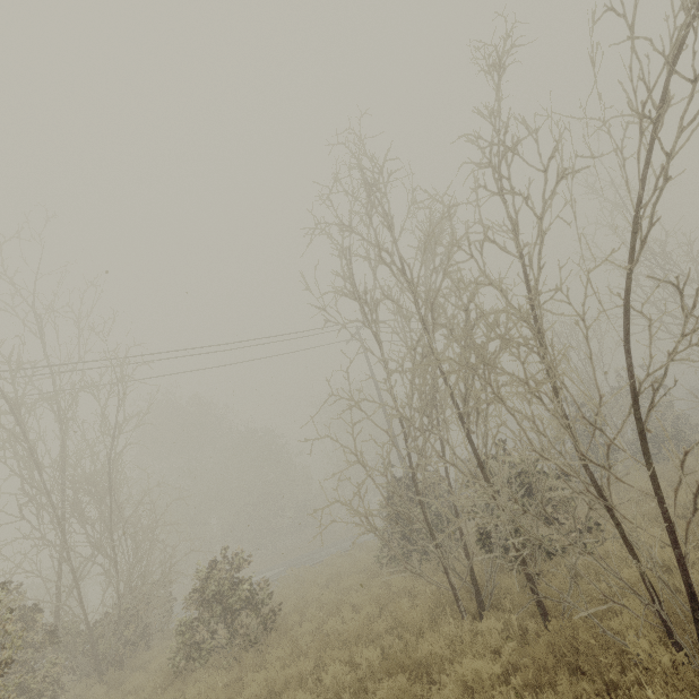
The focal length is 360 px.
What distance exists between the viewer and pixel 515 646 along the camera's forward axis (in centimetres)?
611

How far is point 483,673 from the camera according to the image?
5.00 meters

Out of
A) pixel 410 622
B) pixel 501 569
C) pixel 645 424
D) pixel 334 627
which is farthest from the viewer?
pixel 501 569

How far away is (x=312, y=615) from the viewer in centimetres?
1016

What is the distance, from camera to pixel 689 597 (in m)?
4.25

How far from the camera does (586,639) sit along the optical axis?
506 cm

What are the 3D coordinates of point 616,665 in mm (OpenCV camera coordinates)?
(3575, 4251, 4844)

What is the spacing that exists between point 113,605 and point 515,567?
1367cm

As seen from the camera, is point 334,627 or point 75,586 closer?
point 334,627

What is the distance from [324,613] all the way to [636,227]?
12498mm

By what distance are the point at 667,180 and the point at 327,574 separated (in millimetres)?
17989

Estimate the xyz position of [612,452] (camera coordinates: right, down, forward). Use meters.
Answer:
(11.87, 4.74, 16.48)

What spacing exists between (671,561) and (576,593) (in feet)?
5.91

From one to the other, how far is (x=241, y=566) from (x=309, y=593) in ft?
14.7

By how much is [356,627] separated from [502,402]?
680cm

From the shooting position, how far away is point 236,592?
404 inches

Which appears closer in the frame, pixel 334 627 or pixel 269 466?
pixel 334 627

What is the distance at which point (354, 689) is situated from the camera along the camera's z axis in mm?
6277

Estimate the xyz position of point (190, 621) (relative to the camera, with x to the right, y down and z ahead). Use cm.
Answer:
(-435, 746, 972)

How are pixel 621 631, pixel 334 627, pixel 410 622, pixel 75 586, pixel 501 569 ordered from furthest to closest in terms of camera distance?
1. pixel 75 586
2. pixel 501 569
3. pixel 334 627
4. pixel 410 622
5. pixel 621 631

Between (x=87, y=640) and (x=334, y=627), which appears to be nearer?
(x=334, y=627)
